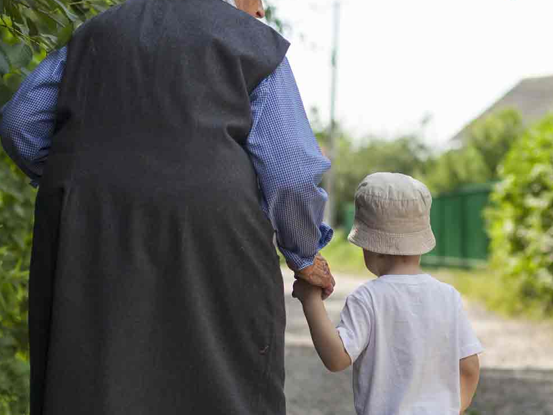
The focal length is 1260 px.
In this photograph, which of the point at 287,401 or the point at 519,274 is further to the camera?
the point at 519,274

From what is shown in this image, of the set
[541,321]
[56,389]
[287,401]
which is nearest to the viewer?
[56,389]

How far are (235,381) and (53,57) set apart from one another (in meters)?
0.96

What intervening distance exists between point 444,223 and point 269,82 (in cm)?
2688

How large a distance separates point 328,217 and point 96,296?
45867 mm

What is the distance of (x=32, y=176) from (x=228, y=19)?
67 cm

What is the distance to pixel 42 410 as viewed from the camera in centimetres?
296

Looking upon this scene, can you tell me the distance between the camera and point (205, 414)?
2.95m

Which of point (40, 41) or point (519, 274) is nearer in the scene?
point (40, 41)

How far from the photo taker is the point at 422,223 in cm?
348

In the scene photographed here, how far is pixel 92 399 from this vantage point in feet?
9.48

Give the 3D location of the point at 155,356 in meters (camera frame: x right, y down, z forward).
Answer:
(-0.28, 0.35, 2.93)

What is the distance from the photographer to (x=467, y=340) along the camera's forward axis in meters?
3.44

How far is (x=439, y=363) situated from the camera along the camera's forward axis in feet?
11.2

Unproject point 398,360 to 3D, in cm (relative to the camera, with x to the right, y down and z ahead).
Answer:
(33, 42, 339)

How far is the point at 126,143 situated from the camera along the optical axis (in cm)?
296

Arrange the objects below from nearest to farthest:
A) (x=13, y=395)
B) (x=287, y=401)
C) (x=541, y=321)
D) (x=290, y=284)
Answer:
(x=13, y=395) → (x=287, y=401) → (x=541, y=321) → (x=290, y=284)

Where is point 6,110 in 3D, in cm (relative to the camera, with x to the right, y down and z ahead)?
(-68, -24, 321)

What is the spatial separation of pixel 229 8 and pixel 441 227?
27.4m

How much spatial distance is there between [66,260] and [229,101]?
54cm

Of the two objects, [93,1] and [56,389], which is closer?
[56,389]

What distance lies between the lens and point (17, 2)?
347 cm

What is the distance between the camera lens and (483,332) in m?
14.2
